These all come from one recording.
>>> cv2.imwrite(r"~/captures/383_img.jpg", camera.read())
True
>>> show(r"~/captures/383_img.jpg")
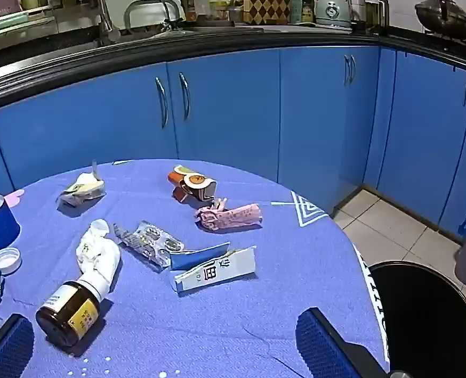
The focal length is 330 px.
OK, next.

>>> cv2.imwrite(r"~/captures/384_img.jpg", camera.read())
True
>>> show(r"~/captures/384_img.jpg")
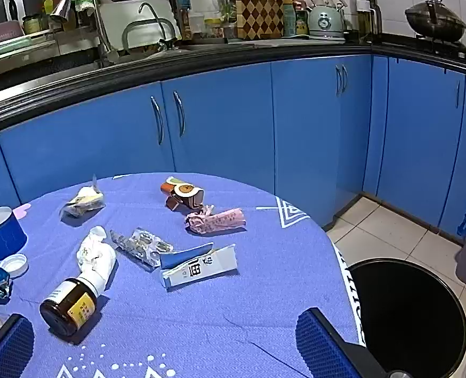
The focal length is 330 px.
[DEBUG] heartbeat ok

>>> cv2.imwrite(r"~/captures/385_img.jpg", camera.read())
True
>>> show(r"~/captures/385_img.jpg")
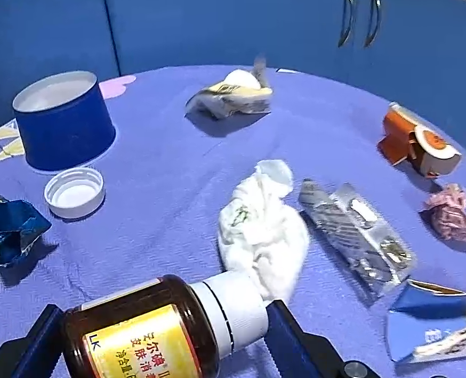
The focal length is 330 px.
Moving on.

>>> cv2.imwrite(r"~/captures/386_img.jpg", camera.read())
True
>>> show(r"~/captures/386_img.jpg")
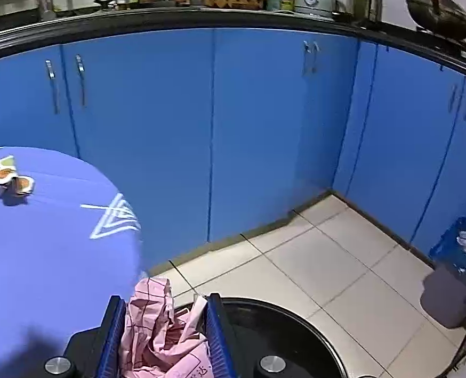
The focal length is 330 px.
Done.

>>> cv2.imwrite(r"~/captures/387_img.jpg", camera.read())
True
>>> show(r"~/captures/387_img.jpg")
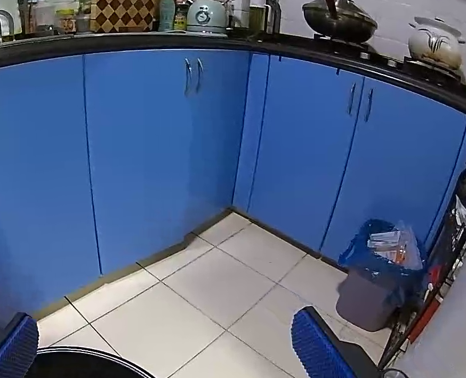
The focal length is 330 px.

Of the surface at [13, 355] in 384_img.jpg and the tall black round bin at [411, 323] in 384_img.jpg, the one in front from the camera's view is the surface at [13, 355] in 384_img.jpg.
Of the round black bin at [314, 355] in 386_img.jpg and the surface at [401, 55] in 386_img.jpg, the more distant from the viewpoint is the surface at [401, 55] in 386_img.jpg.
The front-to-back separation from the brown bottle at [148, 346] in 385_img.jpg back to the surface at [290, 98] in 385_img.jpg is 23.1 centimetres.
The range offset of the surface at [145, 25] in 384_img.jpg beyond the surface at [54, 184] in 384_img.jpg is 45.7 centimetres.
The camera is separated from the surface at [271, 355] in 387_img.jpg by 86.3 centimetres.
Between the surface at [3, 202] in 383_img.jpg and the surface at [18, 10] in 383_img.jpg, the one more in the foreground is the surface at [3, 202] in 383_img.jpg.
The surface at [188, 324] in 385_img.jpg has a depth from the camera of 8.9 centimetres.
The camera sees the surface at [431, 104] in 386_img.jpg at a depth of 98.6 centimetres.
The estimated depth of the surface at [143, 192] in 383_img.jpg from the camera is 46.0 centimetres.
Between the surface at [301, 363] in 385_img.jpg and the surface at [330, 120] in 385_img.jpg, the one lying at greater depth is the surface at [330, 120] in 385_img.jpg.
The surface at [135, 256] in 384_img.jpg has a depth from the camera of 36.9 centimetres.
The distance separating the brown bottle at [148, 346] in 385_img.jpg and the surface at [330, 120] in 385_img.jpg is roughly 25.9 centimetres.
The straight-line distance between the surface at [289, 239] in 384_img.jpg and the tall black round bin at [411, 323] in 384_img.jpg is 28.0 centimetres.
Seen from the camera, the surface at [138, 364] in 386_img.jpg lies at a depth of 9.6 centimetres.
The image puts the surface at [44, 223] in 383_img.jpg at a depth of 39.1 centimetres.
